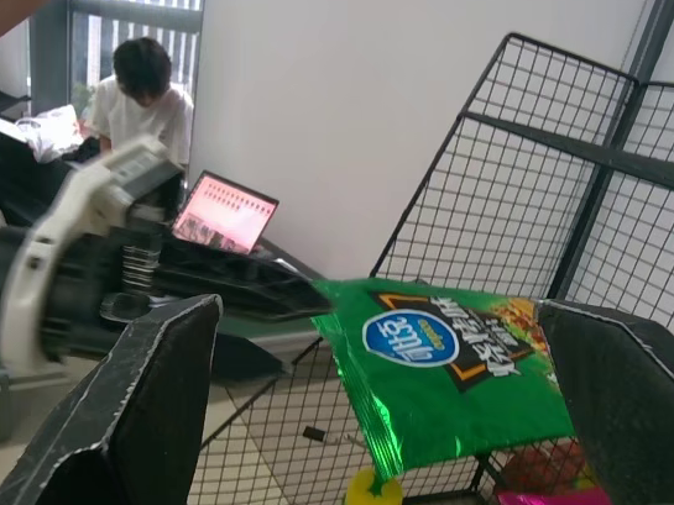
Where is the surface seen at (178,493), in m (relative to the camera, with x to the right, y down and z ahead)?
(-0.025, 0.037, 0.075)

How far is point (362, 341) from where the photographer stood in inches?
8.85

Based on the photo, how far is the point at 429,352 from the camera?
0.230 meters

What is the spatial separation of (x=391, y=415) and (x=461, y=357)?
0.061m

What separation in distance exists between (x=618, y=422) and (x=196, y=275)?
0.501ft

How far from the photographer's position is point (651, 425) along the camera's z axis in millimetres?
67

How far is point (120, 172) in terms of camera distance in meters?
0.190

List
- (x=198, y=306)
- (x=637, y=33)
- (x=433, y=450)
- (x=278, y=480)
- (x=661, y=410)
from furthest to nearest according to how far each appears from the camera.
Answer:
(x=637, y=33) > (x=278, y=480) > (x=433, y=450) > (x=198, y=306) > (x=661, y=410)

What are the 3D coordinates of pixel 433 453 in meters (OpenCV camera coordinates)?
(0.036, 0.075, 0.179)

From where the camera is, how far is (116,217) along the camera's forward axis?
185 mm

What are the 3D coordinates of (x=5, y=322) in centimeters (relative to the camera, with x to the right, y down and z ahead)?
(-11.3, 2.4, 16.6)

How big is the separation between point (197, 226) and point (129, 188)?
934 millimetres

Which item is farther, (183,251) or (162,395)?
(183,251)

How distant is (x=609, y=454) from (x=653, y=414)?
14mm

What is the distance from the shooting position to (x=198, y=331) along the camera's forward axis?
87 millimetres

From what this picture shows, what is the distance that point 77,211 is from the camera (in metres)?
0.178

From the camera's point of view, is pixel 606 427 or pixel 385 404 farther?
pixel 385 404

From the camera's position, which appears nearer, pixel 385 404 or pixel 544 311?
pixel 544 311

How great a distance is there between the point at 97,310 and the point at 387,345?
12.3 centimetres

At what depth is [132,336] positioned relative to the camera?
76mm

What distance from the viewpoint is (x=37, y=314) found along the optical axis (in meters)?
0.167

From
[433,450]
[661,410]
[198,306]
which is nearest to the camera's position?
[661,410]
